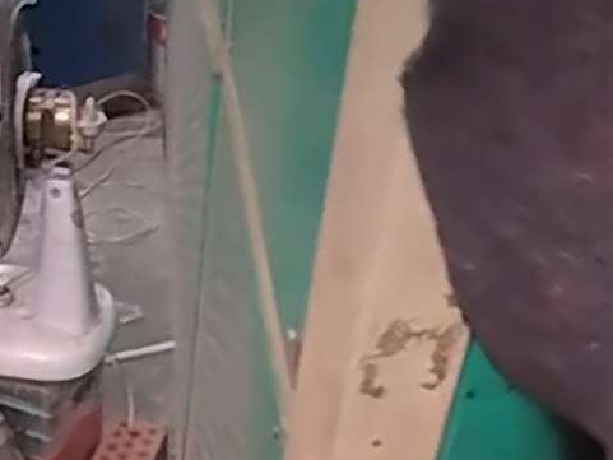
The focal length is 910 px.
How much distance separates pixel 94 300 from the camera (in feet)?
4.50

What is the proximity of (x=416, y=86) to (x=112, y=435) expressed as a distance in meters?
1.35

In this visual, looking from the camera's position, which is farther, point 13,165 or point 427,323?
point 13,165

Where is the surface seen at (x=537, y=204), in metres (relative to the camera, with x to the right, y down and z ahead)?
(0.082, -0.009, 0.347)

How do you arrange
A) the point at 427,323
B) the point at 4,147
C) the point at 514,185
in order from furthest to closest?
the point at 4,147
the point at 427,323
the point at 514,185

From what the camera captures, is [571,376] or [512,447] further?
[512,447]

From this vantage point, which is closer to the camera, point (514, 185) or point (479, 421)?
point (514, 185)

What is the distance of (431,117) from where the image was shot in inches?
13.56

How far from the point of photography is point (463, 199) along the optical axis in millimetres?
359

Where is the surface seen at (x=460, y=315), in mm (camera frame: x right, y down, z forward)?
(64, 36, 396)

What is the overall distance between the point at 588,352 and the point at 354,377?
3.82 inches

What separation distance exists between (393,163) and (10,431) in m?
1.06

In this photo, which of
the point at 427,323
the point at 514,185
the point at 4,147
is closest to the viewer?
the point at 514,185

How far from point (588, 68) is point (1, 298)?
1202 mm

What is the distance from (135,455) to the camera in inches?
60.63

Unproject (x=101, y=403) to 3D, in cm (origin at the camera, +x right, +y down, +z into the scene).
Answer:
(-37.6, 31.9, 162.3)

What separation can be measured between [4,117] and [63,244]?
0.682 feet

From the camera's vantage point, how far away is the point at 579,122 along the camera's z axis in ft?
1.11

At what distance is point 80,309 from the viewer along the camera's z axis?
136.4 cm

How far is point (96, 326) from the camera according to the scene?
4.539ft

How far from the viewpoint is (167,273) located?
208.5 cm

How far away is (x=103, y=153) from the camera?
2.79m

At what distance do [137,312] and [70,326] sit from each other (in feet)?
2.24
